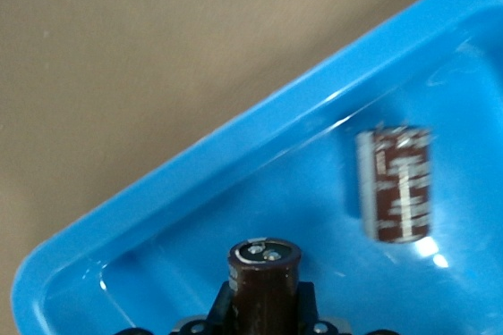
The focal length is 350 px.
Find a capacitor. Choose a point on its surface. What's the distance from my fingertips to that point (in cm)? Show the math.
Where the fingertips would meet: pixel (267, 314), depth ~ 16.4 cm
Capacitor: pixel (263, 264), depth ~ 13.0 cm
Ahead = object depth - fingertip depth = 13.0 - 16.4 = -3.4 cm
Right of the fingertips ~ 0.1 cm
Down from the fingertips ~ -3.2 cm
Distance = sqrt(ahead**2 + right**2 + down**2) = sqrt((-3.4)**2 + 0.1**2 + (-3.2)**2) = 4.7 cm
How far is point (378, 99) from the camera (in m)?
0.157
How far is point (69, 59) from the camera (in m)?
0.157
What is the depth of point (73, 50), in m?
0.156
